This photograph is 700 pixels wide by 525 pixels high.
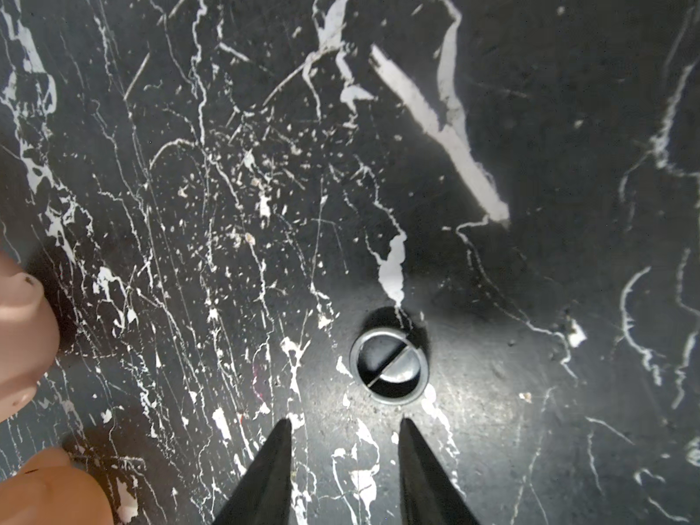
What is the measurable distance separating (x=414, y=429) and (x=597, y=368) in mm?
82

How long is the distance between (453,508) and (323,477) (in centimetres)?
12.4

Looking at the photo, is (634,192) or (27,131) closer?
(634,192)

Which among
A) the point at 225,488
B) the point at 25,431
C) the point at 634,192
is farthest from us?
the point at 25,431

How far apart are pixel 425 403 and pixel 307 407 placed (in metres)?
0.06

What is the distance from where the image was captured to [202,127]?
151 mm

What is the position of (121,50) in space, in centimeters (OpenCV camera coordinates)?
(-12.4, -10.7, 15.9)

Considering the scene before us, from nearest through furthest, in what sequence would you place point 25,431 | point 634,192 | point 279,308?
1. point 634,192
2. point 279,308
3. point 25,431

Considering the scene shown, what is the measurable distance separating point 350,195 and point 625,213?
0.330 ft

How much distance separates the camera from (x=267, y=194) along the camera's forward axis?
0.477 ft

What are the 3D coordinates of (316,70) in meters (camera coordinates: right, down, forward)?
(-0.015, -0.077, 0.128)

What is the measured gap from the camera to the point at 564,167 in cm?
10.6

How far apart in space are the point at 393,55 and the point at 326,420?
6.40 inches

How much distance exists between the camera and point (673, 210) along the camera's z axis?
99mm

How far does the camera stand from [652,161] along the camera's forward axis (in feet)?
0.32

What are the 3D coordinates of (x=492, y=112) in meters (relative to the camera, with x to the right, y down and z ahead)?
(0.053, -0.052, 0.110)

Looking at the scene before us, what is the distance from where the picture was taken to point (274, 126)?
13.8cm

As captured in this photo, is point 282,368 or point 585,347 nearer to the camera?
point 585,347

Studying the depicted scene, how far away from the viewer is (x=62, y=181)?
19.2 cm

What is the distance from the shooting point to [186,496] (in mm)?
204

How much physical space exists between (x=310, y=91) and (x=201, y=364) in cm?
15.6

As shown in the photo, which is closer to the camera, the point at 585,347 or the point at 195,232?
the point at 585,347

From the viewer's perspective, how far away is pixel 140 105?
161mm
